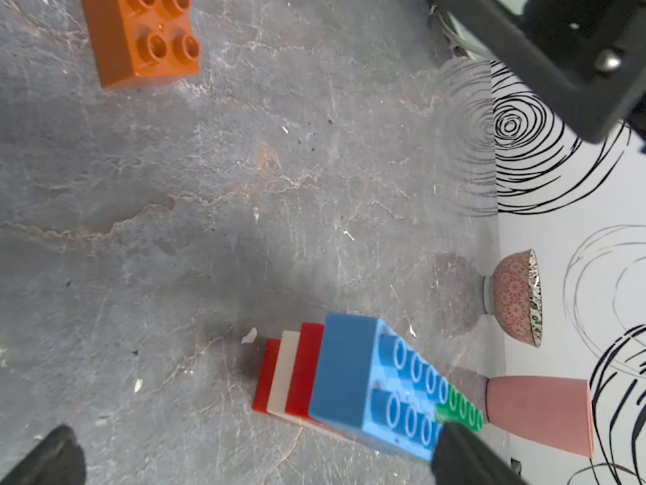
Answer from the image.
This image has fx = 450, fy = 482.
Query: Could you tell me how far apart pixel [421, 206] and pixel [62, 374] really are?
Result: 36.0 cm
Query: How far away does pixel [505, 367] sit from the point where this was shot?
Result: 75.7 cm
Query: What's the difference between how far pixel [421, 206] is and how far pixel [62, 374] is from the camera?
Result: 30.9 cm
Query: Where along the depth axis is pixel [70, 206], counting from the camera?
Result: 13.2 cm
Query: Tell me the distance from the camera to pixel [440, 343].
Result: 47.0 cm
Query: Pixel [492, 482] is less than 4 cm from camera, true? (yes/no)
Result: no
